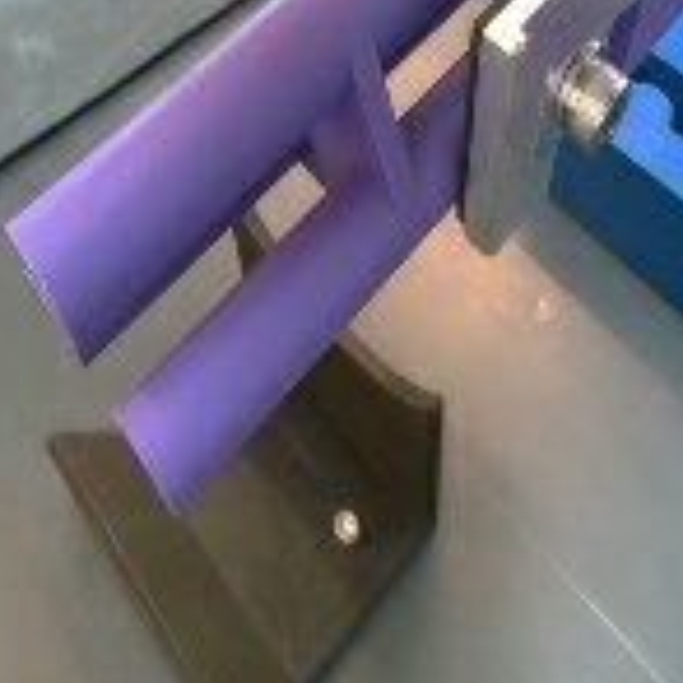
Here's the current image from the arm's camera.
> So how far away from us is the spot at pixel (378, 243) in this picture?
That's 0.114 m.
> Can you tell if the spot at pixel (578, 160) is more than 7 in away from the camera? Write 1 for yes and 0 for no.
1
